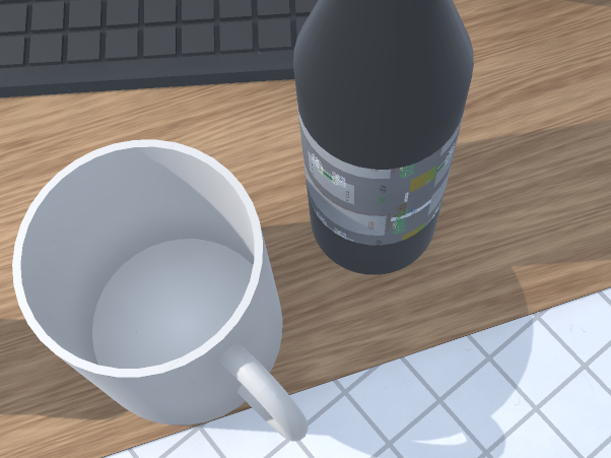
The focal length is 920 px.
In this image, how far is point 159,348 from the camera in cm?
41.2

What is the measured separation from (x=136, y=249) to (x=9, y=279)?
0.063 metres

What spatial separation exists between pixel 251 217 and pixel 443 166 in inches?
2.91

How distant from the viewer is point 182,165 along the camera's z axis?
13.86 inches

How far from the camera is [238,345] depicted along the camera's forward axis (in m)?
0.328

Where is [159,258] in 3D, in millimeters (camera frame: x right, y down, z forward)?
(-68, 14, 428)

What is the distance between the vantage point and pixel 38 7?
0.467m

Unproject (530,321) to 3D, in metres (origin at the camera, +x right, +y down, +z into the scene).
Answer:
(0.102, 0.042, 0.415)

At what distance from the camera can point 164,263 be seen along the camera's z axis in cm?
42.7

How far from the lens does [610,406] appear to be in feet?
1.311

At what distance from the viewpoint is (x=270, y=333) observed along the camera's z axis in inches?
14.84

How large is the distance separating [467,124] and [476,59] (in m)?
0.037

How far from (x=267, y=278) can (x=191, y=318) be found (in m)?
0.087

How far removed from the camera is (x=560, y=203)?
1.422 ft

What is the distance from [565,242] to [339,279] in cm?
10.7

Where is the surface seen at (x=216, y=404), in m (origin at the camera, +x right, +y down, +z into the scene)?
(-0.037, 0.073, 0.381)

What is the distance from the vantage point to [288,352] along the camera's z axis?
41.3cm
